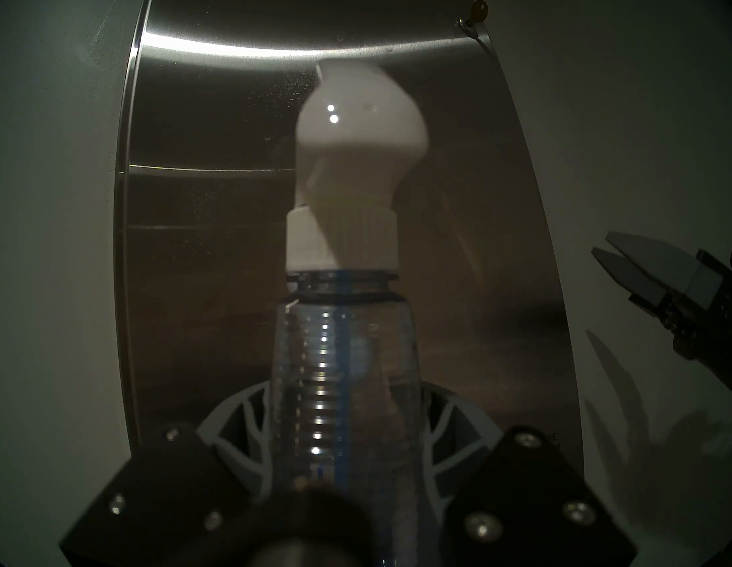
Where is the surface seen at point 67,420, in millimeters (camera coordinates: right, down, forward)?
(-179, 83, 156)

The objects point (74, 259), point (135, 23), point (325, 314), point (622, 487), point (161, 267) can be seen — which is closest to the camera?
point (325, 314)

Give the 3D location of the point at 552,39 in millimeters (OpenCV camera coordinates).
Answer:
(323, -419, 481)

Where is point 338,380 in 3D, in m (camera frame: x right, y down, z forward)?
(-0.007, 0.025, 0.081)

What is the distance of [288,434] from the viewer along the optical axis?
0.263 ft

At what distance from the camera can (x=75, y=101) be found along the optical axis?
18.3 cm

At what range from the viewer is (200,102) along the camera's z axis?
0.547ft

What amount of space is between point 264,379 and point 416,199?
0.147 m

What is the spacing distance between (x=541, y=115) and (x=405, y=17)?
0.829 ft

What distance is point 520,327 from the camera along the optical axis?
0.234 meters

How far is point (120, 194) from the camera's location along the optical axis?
146mm

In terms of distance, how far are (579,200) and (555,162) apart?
0.059 meters

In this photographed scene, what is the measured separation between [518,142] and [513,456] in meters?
0.280

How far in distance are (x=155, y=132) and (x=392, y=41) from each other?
190 mm

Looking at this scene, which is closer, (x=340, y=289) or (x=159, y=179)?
(x=340, y=289)

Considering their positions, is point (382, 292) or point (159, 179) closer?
point (382, 292)

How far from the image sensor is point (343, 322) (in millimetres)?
84

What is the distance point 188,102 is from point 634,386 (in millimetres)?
571

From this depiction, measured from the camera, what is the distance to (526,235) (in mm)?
254

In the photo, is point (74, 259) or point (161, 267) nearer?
point (161, 267)

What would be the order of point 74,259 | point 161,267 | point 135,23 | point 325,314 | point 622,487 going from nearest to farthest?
1. point 325,314
2. point 161,267
3. point 74,259
4. point 135,23
5. point 622,487

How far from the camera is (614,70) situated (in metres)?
0.530

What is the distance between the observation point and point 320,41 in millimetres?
208
